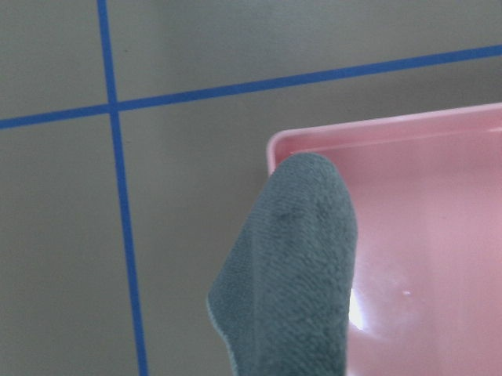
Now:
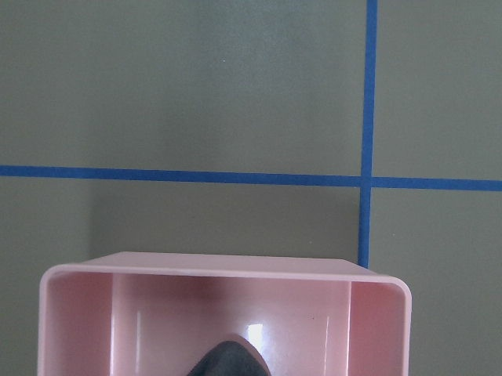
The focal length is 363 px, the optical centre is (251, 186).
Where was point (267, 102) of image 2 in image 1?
out of view
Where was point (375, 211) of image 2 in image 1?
out of view
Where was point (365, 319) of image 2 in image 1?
out of view
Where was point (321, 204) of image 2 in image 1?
[481, 75]
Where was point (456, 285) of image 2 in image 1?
out of view
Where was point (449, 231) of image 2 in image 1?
out of view
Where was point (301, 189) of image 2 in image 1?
[459, 63]
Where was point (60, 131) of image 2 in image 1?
[221, 52]
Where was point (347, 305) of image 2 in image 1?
out of view
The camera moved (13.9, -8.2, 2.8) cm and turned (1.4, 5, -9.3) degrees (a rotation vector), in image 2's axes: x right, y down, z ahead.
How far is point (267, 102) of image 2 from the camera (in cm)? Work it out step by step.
Same point in image 1: out of view, so can't triangulate
Depth: about 34.1 cm
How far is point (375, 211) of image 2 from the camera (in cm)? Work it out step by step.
Same point in image 1: out of view, so can't triangulate
Depth: about 34.2 cm
